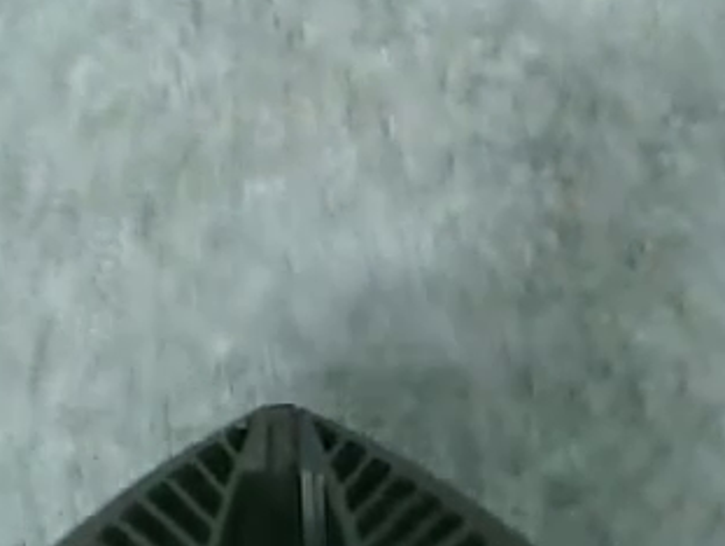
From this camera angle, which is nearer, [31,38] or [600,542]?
[600,542]

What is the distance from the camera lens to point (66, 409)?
0.165 meters

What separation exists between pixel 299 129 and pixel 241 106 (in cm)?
1.1

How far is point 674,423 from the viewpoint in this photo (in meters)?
0.164

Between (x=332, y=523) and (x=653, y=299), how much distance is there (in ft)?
0.260

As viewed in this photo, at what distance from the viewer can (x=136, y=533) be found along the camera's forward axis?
0.355ft

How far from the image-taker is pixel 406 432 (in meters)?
0.163

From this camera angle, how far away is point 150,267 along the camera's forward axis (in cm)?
17.3

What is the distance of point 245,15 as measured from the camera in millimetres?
191

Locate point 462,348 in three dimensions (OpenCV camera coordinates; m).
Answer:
(0.016, 0.012, 0.168)

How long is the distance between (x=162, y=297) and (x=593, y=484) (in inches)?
2.92

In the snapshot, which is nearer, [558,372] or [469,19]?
[558,372]

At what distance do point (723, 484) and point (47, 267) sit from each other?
0.112 metres

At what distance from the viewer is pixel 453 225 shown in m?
0.176

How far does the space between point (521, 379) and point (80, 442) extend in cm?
6.9

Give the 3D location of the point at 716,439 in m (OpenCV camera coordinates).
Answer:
(0.054, 0.026, 0.163)

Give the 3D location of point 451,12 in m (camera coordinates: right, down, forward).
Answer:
(0.016, -0.047, 0.191)

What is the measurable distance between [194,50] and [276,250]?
0.138 ft

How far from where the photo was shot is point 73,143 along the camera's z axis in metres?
0.182

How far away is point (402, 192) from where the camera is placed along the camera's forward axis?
0.584 feet

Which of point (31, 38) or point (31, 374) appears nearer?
point (31, 374)
